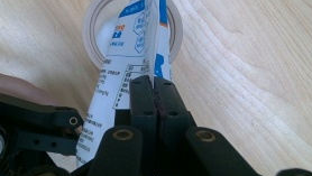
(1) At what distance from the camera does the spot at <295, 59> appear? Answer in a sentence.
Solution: The depth of the spot at <295, 59> is 30.9 cm.
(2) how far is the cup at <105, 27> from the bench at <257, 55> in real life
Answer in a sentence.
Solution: The 3D distance between the bench at <257, 55> and the cup at <105, 27> comes to 19.5 cm.
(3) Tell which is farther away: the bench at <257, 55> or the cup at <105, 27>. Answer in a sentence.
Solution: For the bench at <257, 55> versus the cup at <105, 27>, the deeper object is the bench.
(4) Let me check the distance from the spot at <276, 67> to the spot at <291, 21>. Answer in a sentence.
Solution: The spot at <276, 67> and the spot at <291, 21> sit about 5.8 cm from each other.
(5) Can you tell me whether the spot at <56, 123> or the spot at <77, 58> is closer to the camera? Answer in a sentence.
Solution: Of the spot at <56, 123> and the spot at <77, 58>, the lower depth value goes to the spot at <56, 123>.
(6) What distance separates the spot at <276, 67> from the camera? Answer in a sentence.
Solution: From the viewpoint of this photo, the spot at <276, 67> is 30.6 cm away.
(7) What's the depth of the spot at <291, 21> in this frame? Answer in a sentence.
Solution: In this image, the depth of the spot at <291, 21> is roughly 30.8 cm.
